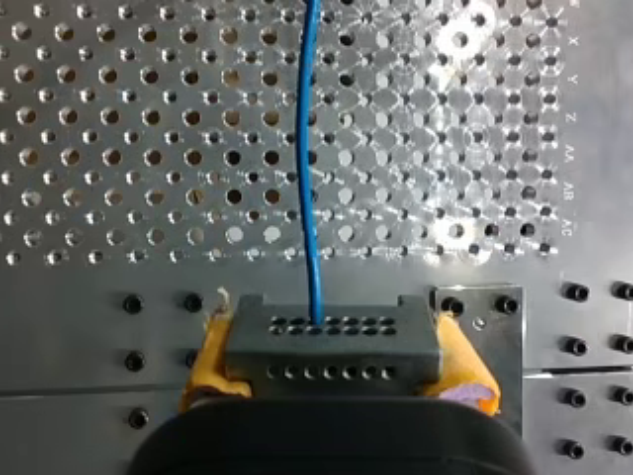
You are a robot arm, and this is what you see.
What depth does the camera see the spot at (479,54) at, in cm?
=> 31.9 cm
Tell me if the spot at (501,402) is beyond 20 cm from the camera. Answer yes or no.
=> yes
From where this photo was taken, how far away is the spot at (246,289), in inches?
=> 12.4 in
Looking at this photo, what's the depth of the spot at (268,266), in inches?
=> 12.4 in
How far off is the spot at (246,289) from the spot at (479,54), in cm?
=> 17.6 cm
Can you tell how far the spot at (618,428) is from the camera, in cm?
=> 34.1 cm
